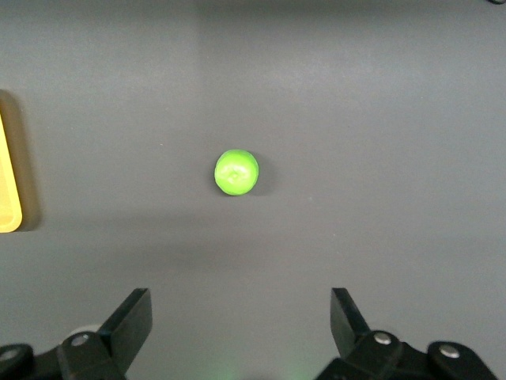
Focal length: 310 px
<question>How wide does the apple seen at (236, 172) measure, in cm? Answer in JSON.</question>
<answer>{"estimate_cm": 7.5}</answer>
